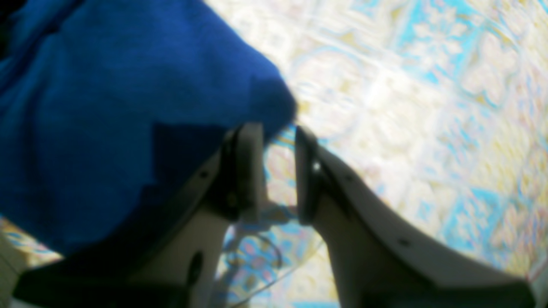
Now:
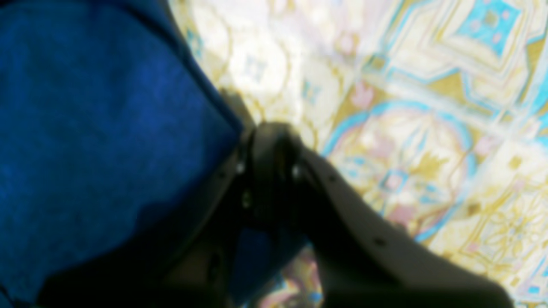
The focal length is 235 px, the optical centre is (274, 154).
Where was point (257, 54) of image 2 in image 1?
[246, 18]
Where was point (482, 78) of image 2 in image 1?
[366, 33]
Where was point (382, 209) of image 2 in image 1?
[325, 116]
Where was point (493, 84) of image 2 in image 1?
[372, 37]
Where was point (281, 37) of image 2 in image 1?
[259, 8]
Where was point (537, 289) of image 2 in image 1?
[419, 166]
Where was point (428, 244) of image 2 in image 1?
[353, 138]
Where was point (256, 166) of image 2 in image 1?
moved
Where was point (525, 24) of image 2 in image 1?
[382, 4]
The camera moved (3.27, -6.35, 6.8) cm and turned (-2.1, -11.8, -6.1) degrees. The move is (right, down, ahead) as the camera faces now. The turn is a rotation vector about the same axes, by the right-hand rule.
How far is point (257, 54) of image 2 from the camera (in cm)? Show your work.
In image 1: (246, 18)
Lens distortion: small
With the camera's turn undone = (246, 18) rotated by (2.1, 11.8, 6.1) degrees = (310, 6)
Disparity in x = 310 - 257 = 53 px
Pixels from centre = 310 - 274 = 36 px
Depth = (focal length * move right - pixels from centre * move ahead) / disparity = (235 * 3.27 - 36 * 6.8) / 53 = (768.45 - 244.8) / 53 = 523.65 / 53 = 9.9 cm
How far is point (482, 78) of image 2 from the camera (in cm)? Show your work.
In image 1: (366, 33)
Lens distortion: small
With the camera's turn undone = (366, 33) rotated by (2.1, 11.8, 6.1) degrees = (446, 21)
Disparity in y = 21 - 78 = -57 px
Pixels from centre = 21 - 154 = -133 px
Depth = (focal length * move down - pixels from centre * move ahead) / disparity = (235 * (-6.35) - (-133) * 6.8) / (-57) = (-1492.25 - (-904.4)) / (-57) = -587.85 / (-57) = 10.3 cm
